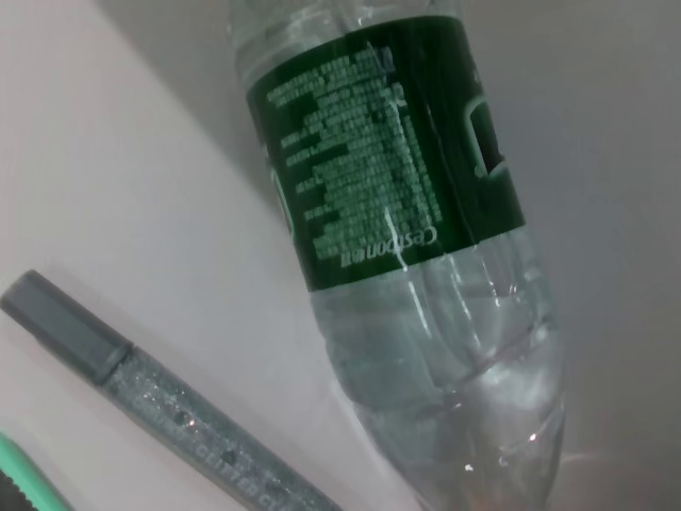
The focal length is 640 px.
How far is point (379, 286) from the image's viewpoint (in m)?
0.146

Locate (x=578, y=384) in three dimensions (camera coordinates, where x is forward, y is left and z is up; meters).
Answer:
(0.217, -0.077, -0.043)

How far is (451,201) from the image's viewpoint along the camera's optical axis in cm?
14.4

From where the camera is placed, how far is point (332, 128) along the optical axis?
145 millimetres

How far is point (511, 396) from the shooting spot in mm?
151

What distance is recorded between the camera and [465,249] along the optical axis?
14.4cm

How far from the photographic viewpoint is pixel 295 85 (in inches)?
5.82

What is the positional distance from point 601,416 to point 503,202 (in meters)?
0.106

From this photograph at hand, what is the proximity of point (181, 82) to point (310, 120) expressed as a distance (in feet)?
0.183

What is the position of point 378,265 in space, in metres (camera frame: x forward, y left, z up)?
(0.145, -0.007, -0.002)

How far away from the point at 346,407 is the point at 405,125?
8.9 centimetres

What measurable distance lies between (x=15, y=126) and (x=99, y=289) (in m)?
0.047

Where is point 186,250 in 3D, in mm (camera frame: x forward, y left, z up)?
(180, 45, 2)

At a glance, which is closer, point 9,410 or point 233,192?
point 9,410

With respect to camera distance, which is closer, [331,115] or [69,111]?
[331,115]

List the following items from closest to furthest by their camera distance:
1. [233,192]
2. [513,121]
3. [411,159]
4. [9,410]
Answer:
[411,159]
[9,410]
[233,192]
[513,121]

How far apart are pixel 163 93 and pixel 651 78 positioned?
173 millimetres

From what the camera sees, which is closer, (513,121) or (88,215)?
(88,215)

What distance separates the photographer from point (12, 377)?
165 millimetres

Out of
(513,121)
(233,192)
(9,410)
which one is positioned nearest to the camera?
(9,410)

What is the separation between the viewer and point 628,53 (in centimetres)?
23.5

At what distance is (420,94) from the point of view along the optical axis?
144 mm

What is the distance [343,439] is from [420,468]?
3.7 cm
